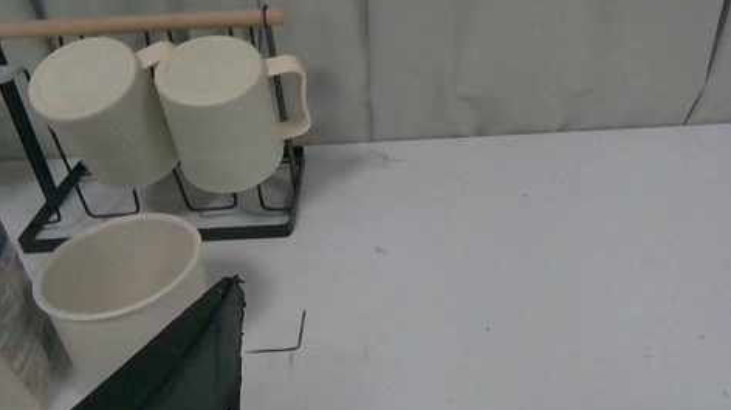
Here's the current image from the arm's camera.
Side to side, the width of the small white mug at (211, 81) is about 11.2 cm.
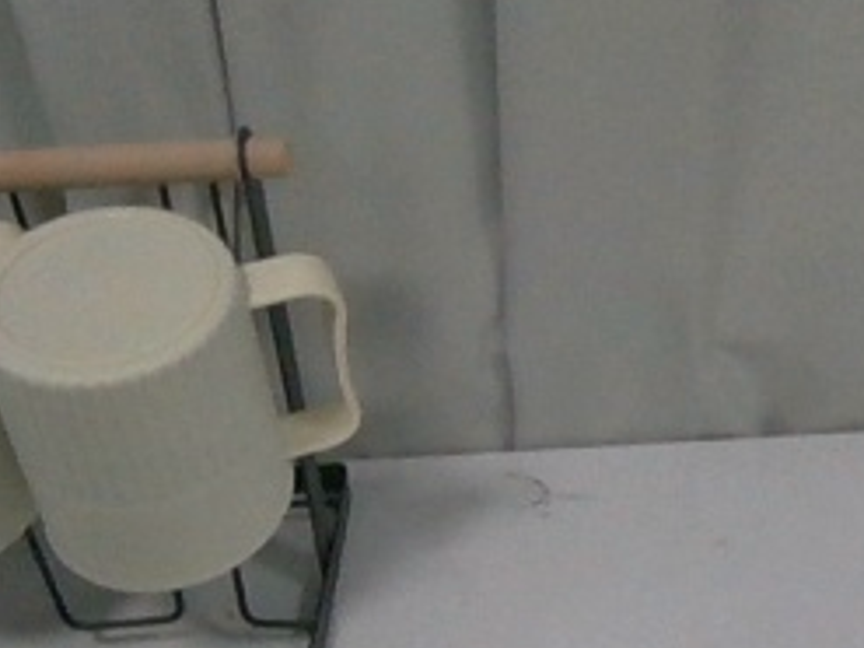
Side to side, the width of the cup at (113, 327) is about 10.5 cm.
